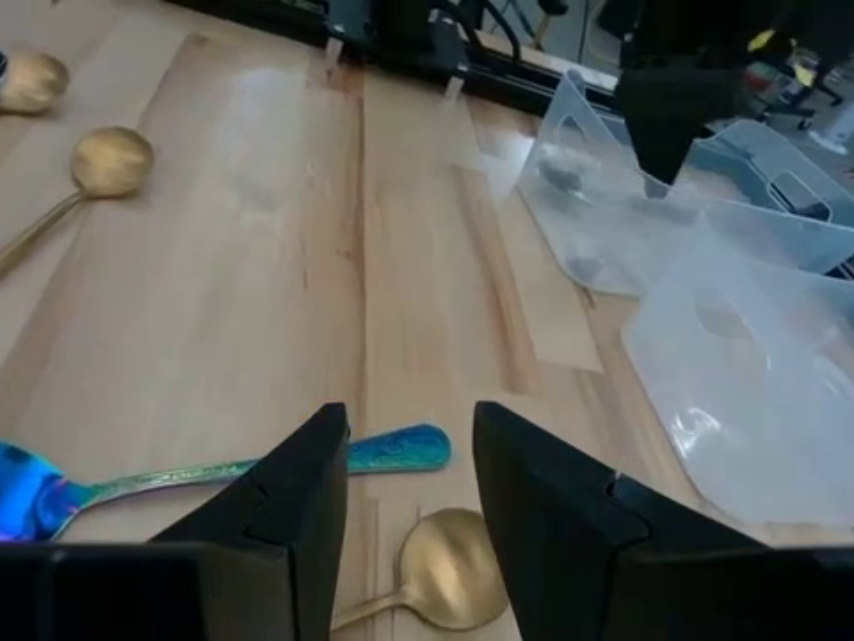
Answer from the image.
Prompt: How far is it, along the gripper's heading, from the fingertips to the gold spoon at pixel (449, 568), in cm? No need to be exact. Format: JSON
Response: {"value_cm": 6}

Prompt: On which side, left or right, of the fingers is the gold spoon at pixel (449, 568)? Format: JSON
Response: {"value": "right"}

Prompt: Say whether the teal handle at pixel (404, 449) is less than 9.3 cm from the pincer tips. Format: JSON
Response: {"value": false}

